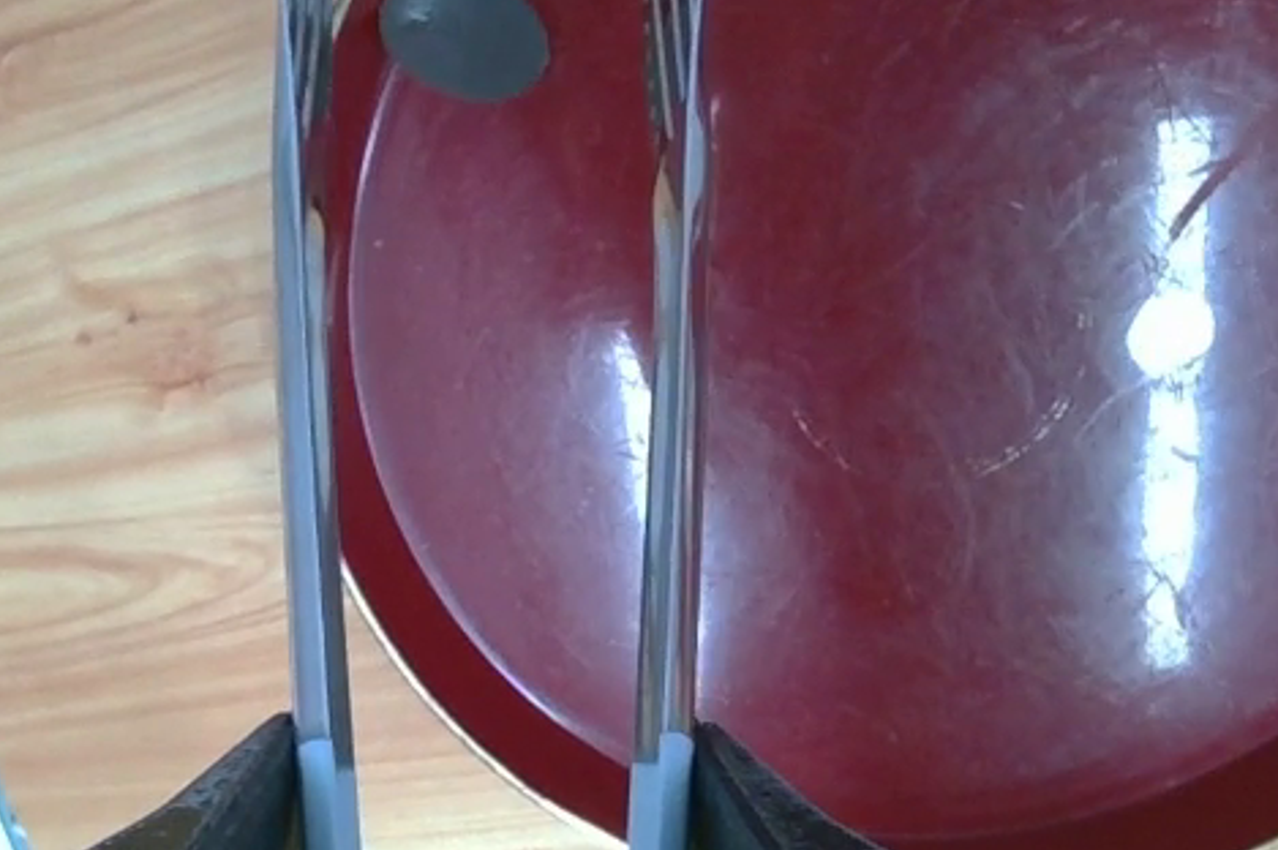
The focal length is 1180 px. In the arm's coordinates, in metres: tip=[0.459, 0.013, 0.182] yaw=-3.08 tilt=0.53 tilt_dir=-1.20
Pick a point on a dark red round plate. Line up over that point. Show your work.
Dark red round plate: pixel (1170, 358)
Where the gripper would land: (609, 428)
Offset right in the image ≈ 0.128 m
Offset up in the image ≈ 0.024 m
Image right, in the arm's axes = (cos(yaw), sin(yaw)) = (cos(-3.08), sin(-3.08)) = (-0.998, -0.062)
Image up, in the arm's axes = (-sin(yaw), cos(yaw)) = (0.062, -0.998)
Move = offset right × image right + offset up × image up = 0.128 × (-0.998, -0.062) + 0.024 × (0.062, -0.998) = (-0.126, -0.032) m
New position = tip + move = (0.459, 0.013) + (-0.126, -0.032) = (0.333, -0.019) m
Distance to move = √((-0.126)² + (-0.032)²) = 0.130 m
Lined up already (within 0.02 m)? 0.130 ≥ 0.02, so no
